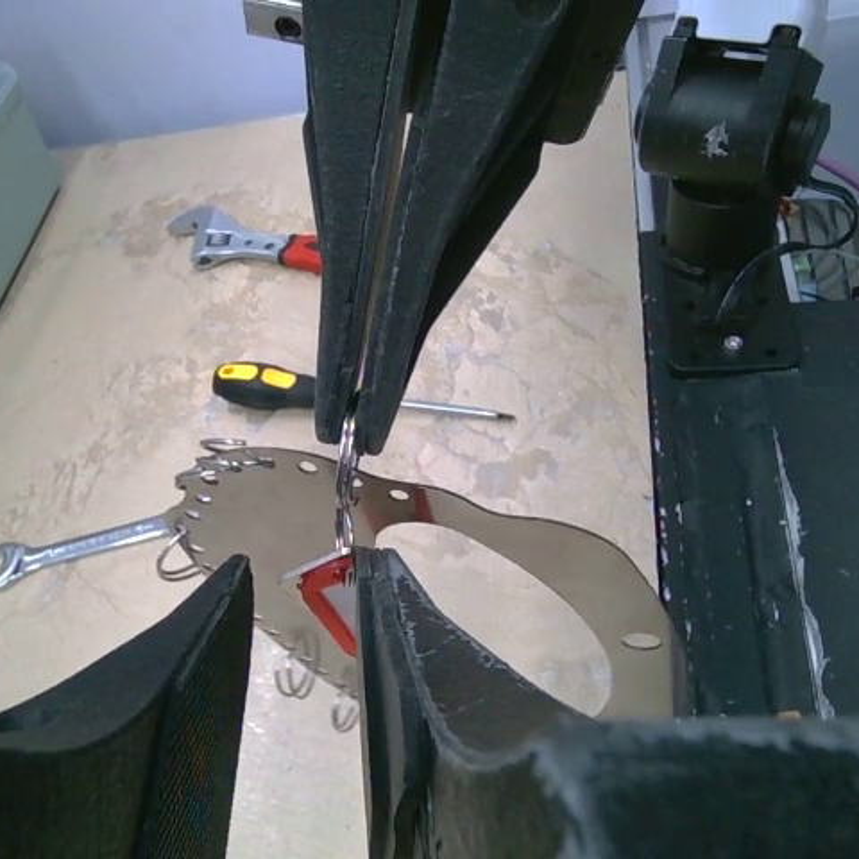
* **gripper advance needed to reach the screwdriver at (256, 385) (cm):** 27.8
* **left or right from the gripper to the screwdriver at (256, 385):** left
